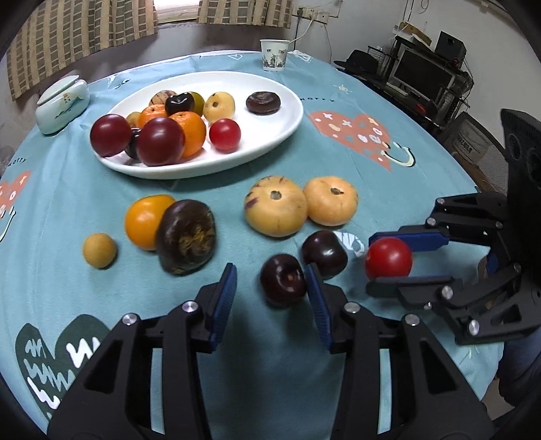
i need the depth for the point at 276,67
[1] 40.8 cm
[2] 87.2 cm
[1]
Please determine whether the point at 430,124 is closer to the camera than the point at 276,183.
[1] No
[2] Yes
[1]
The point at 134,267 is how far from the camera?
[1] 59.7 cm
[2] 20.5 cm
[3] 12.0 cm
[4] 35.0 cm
[3]
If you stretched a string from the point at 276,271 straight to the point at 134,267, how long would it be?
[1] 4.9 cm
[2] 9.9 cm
[2]
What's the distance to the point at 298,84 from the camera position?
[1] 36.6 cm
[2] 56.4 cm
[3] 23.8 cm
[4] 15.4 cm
[1]
